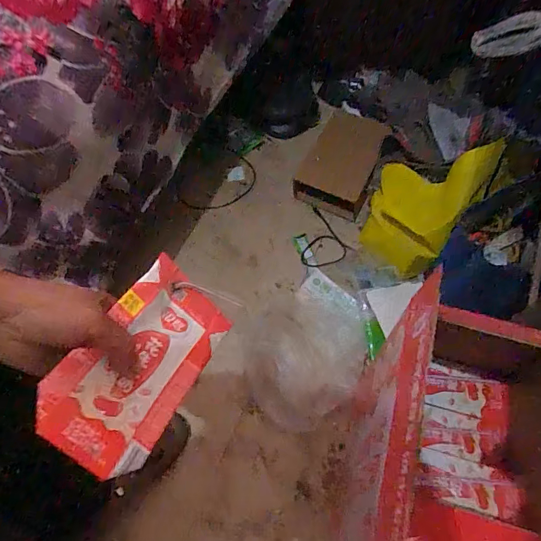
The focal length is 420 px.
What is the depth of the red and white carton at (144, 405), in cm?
31.0
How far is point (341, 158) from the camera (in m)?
0.834
